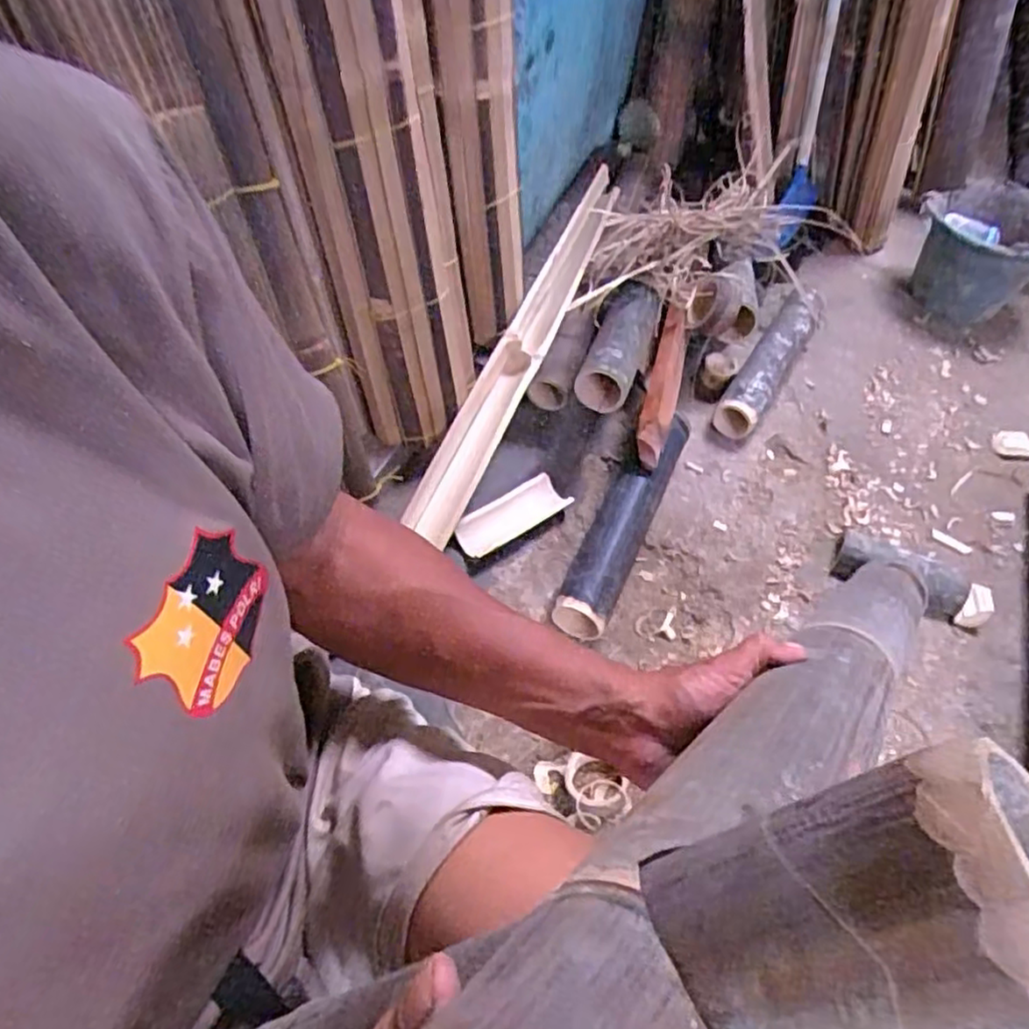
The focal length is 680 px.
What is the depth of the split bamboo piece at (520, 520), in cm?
92.5
